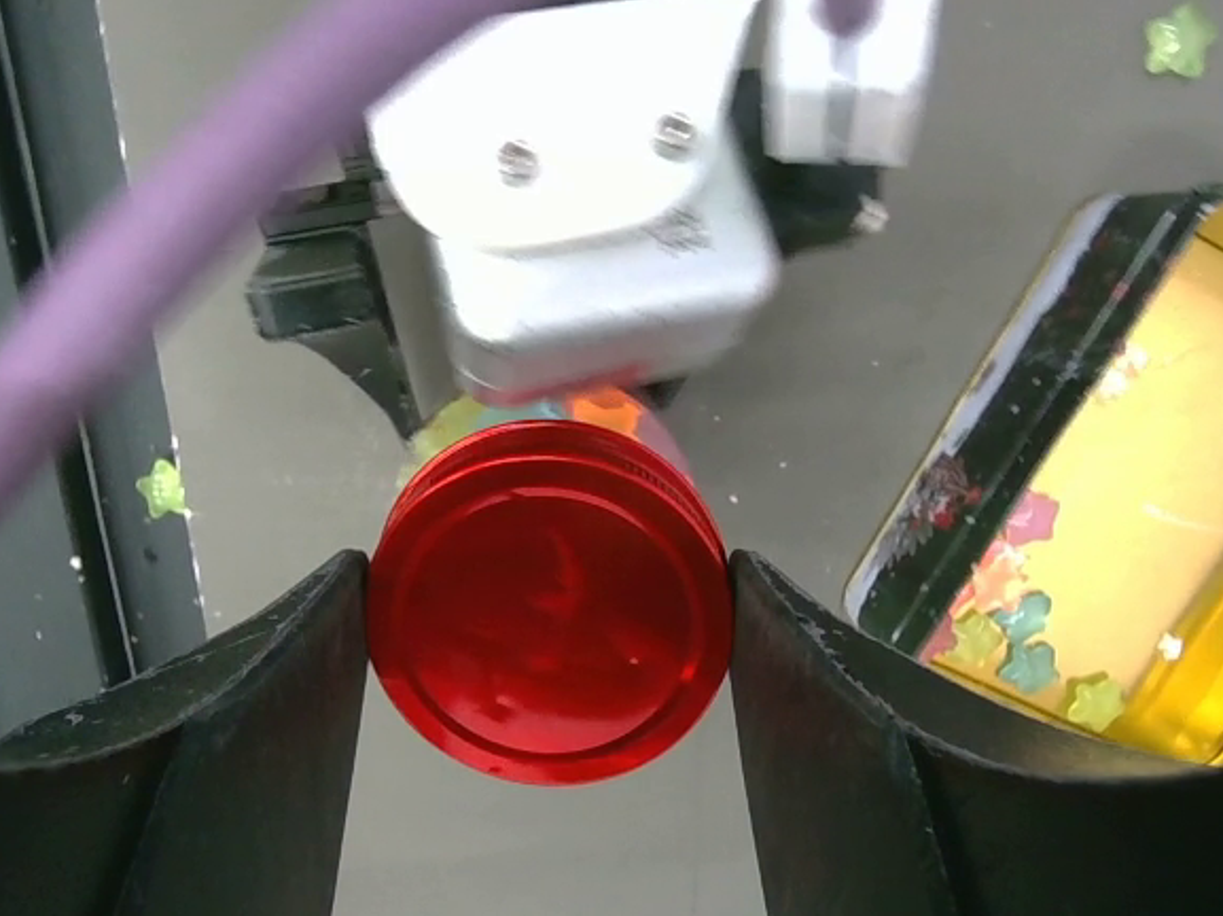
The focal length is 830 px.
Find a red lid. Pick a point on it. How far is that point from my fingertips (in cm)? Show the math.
Where the fingertips would meet: pixel (553, 573), depth ≈ 14.9 cm
Red lid: pixel (554, 618), depth ≈ 14.4 cm
Ahead = object depth − fingertip depth = 14.4 − 14.9 = -0.5 cm
Right of the fingertips ≈ 0.0 cm
Down from the fingertips ≈ 0.7 cm
Total distance = √(ahead² + right² + down²) = √((-0.5)² + 0.0² + 0.7²) = 0.9 cm
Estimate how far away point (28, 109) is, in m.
0.27
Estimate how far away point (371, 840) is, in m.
0.33
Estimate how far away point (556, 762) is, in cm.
15.0
